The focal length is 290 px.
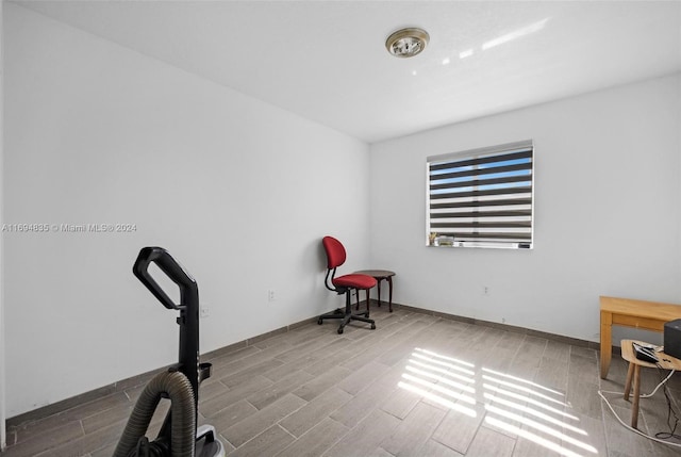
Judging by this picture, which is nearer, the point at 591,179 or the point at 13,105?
the point at 13,105

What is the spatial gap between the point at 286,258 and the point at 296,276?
27cm

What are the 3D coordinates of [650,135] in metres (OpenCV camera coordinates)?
(2.78, -0.83, 2.56)

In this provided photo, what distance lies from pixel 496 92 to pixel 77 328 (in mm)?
4013

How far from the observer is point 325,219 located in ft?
12.6

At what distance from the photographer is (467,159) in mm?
3680

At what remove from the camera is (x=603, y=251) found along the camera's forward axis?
278cm

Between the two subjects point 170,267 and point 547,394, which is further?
point 547,394

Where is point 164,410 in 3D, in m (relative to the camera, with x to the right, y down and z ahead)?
(-1.19, 1.23, 1.93)

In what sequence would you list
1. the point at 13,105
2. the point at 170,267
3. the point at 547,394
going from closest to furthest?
the point at 170,267 → the point at 13,105 → the point at 547,394

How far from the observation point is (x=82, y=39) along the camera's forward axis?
77.9 inches

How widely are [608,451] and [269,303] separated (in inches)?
109

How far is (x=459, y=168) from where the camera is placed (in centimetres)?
375

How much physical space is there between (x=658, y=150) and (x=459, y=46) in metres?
2.08

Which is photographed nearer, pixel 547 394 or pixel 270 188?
pixel 547 394

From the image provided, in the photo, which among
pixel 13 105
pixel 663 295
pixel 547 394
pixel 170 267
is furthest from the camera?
pixel 663 295

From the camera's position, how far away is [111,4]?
5.79 feet

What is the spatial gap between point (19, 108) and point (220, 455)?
2.32 metres

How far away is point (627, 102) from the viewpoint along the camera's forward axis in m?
2.66

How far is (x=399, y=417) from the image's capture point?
5.98 ft

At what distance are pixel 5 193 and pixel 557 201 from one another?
14.8 feet

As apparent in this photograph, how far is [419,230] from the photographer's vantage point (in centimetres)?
405

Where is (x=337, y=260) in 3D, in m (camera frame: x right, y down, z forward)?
(-0.03, 0.41, 3.69)
